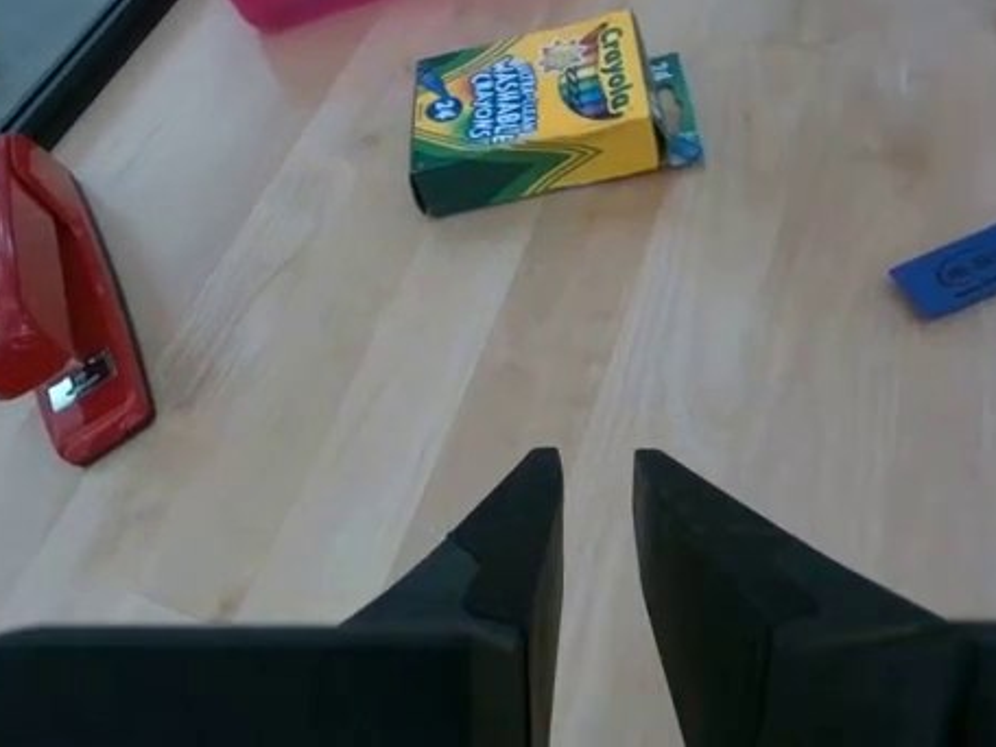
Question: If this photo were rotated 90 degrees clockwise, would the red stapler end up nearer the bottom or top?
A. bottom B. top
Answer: B. top

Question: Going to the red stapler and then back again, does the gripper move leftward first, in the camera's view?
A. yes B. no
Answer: A. yes

